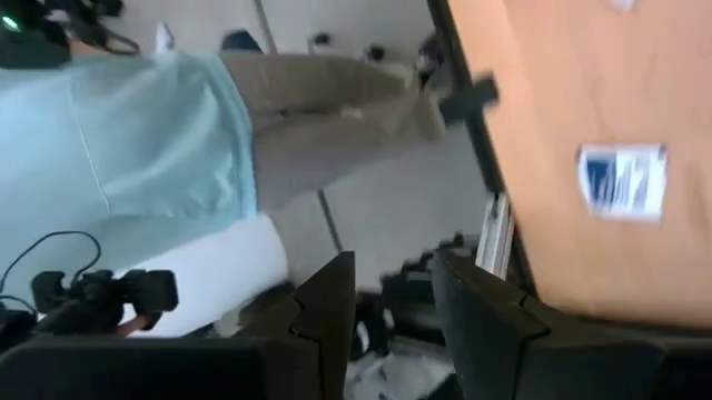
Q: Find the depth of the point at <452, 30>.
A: About 30.5 cm.
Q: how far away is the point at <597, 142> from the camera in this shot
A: About 24.9 cm.
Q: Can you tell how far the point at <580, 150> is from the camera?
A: About 26.0 cm.
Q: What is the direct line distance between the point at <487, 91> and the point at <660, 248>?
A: About 16.6 cm.
